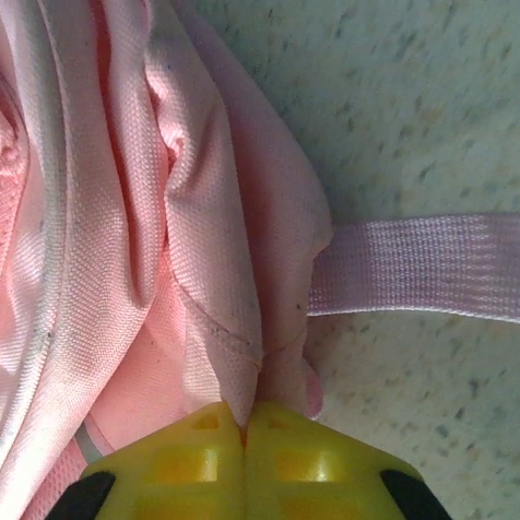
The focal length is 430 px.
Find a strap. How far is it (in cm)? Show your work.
Location: (516, 268)
Opposite edges: (448, 312), (455, 216)
Size in the image = √((455 − 448)² + (312 − 216)²) = 96 px
Real size ≈ 2.5 cm
Depth = focal length × real size ÷ size in the image = 430 × 2.5 ÷ 96 = 11.2 cm
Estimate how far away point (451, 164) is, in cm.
11.0
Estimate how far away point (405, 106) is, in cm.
11.5
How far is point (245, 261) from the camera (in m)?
0.093
